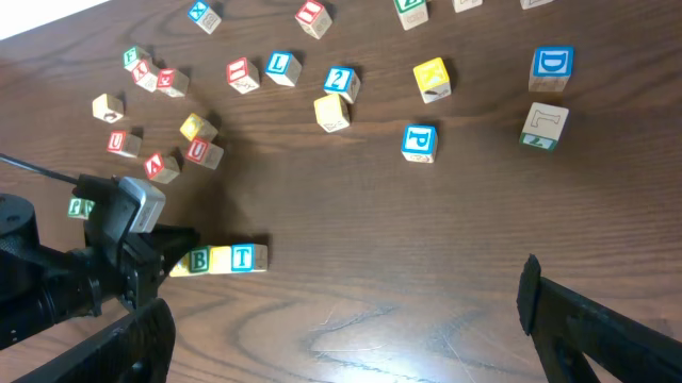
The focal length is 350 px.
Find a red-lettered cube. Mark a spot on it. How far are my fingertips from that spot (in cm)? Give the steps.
Where the fingertips would meet: pixel (337, 317), depth: about 9.5 cm
Red-lettered cube: pixel (242, 70), depth: about 44.4 cm
Ahead = object depth - fingertip depth = 44.4 - 9.5 = 34.9 cm
Right of the fingertips: about -12.3 cm
Down from the fingertips: about -18.9 cm
Total distance = sqrt(ahead^2 + right^2 + down^2) = sqrt(34.9^2 + (-12.3)^2 + (-18.9)^2) = 41.6 cm
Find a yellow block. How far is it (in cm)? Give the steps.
Pixel: (429, 72)
Edges: (417, 79), (445, 69)
Size in the image = sqrt((445 - 417)^2 + (79 - 69)^2) = 30 px
Actual size: about 2.9 cm
Depth = focal length * actual size / size in the image = 350 * 2.9 / 30 = 33.8 cm
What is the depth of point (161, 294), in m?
0.45
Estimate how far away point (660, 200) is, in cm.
28.9
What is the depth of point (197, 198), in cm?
46.5
